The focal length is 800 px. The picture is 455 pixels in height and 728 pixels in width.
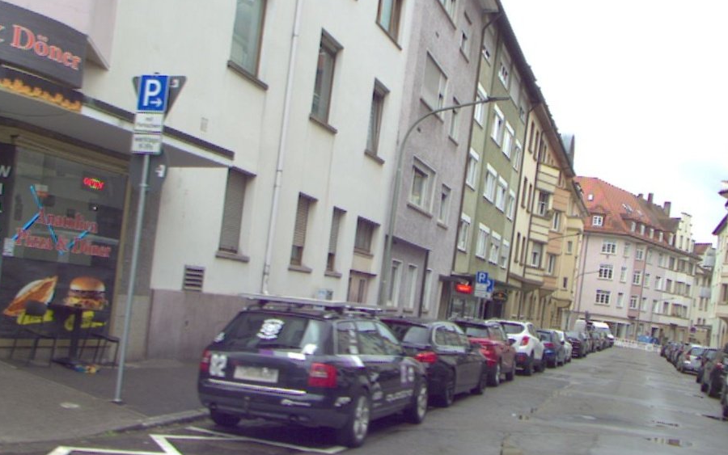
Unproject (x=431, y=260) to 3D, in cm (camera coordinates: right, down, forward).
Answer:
(246, 120, 2950)

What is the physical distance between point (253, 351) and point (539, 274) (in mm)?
46196

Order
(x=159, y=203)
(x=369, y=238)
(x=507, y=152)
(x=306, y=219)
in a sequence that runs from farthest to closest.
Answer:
(x=507, y=152) → (x=369, y=238) → (x=306, y=219) → (x=159, y=203)

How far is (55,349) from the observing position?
413 inches

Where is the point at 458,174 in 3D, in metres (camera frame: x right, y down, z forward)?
(3.68, -1.97, 32.03)

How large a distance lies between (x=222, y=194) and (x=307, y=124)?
3.92 meters

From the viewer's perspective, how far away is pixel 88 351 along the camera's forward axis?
36.8ft

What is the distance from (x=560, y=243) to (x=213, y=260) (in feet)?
165

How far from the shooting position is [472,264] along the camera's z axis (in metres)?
36.0

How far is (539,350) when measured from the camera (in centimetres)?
2572

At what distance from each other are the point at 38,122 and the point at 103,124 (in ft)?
3.39

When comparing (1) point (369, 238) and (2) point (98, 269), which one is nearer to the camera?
(2) point (98, 269)

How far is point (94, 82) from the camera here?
10.9m

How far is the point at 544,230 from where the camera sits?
174 feet

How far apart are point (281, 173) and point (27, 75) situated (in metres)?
7.21

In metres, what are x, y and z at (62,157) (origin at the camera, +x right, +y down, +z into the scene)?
(-4.07, -0.90, 10.64)

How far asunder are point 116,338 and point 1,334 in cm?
181

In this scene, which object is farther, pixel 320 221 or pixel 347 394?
pixel 320 221

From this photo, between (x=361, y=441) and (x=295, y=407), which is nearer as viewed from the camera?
(x=295, y=407)

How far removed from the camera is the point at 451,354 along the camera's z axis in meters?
13.9

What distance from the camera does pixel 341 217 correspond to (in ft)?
67.8

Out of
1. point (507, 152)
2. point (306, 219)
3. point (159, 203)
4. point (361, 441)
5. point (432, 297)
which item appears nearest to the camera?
point (361, 441)

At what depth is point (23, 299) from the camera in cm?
1008
